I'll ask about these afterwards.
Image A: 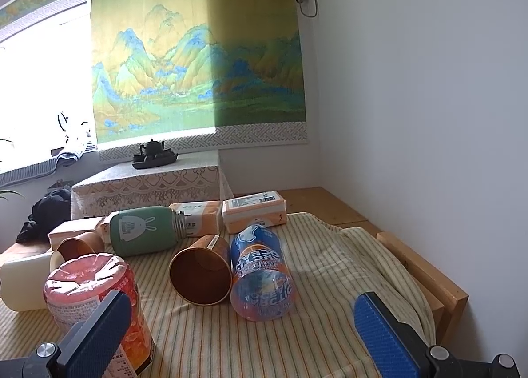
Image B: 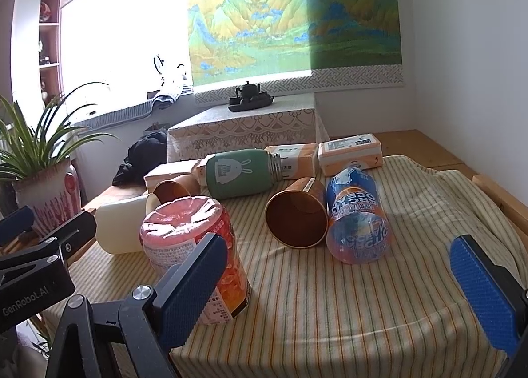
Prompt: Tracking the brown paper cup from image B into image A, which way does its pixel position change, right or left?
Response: Left.

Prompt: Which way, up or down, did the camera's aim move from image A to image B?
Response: Down.

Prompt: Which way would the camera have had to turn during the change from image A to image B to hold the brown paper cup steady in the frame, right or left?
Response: Right.

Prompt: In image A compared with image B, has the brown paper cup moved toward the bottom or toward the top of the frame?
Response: Toward the bottom.

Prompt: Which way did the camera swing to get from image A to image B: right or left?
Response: Left.

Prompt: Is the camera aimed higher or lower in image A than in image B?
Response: Higher.

